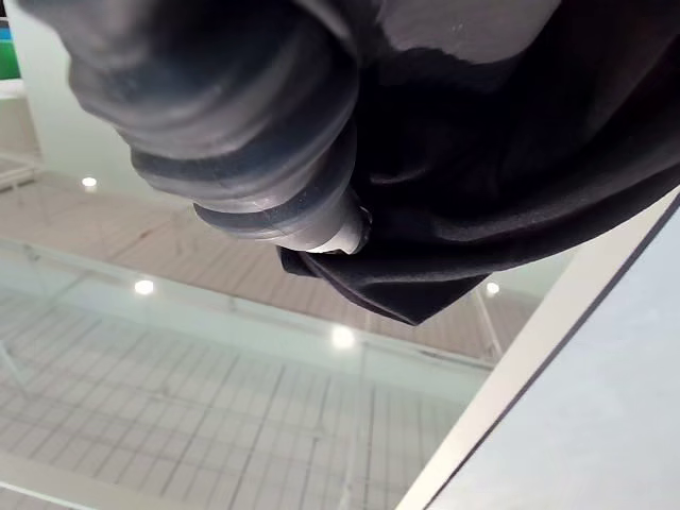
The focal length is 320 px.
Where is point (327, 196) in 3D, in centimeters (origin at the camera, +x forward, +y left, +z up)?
(6.7, 0.1, 1.5)

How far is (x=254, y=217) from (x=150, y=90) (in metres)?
0.03

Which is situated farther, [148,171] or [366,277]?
[366,277]

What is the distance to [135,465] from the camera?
232.8 centimetres

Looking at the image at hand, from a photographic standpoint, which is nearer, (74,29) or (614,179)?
(74,29)

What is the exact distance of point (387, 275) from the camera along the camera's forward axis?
0.332ft

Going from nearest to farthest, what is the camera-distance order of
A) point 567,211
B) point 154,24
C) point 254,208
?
point 154,24, point 254,208, point 567,211

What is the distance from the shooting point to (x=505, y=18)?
0.07m

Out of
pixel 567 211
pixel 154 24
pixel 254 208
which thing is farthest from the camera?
pixel 567 211

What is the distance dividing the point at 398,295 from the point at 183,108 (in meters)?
0.10

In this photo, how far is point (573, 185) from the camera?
8.2 cm

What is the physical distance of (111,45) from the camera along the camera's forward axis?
0.135 feet

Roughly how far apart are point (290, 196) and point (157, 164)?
0.93 inches

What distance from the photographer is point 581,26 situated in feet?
0.27

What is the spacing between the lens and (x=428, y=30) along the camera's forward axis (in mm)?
73

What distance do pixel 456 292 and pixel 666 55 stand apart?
98mm

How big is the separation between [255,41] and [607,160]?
0.293 feet

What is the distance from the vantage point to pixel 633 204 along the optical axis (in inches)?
3.40

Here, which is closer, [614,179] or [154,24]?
[154,24]

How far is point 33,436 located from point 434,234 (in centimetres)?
326.0

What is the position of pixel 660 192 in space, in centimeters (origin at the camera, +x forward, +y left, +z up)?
(8.6, -8.9, 2.0)

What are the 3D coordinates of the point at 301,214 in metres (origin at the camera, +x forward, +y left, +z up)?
(0.067, 0.006, 0.011)

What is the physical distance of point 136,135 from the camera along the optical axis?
5.1 centimetres
